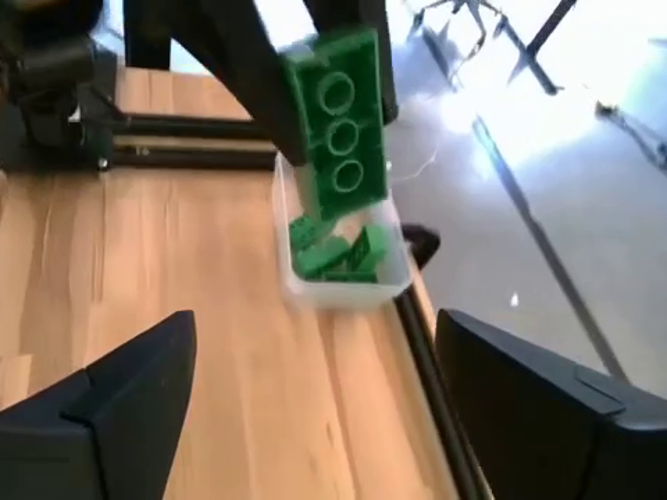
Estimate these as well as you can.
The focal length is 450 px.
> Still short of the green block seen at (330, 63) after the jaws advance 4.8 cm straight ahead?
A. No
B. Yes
B.
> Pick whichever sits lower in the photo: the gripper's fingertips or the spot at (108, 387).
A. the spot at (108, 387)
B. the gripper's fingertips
A.
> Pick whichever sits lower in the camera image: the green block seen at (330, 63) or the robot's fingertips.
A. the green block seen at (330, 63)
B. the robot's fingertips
B.
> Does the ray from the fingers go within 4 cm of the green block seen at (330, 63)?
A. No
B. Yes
A.
